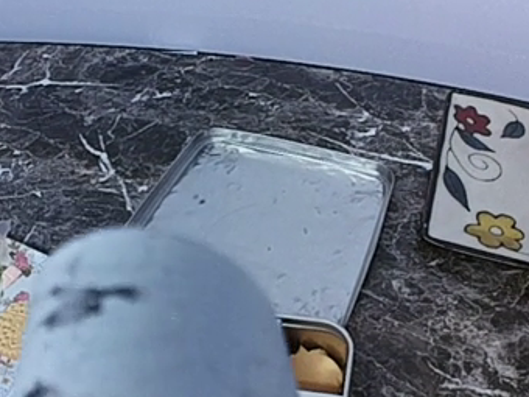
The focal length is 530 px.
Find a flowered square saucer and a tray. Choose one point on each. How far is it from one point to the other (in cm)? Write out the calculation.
Flowered square saucer: at (497, 204), depth ≈ 40.3 cm
Tray: at (310, 252), depth ≈ 39.5 cm
Gap across the image ≈ 16.4 cm
Depth gap = 40.3 - 39.5 = 0.8 cm
Straight-line distance = sqrt(gap across the image^2 + depth gap^2) = sqrt(16.4^2 + 0.8^2) = 16.4 cm
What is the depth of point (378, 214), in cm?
41.6
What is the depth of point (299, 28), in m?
0.579
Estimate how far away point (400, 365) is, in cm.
32.9
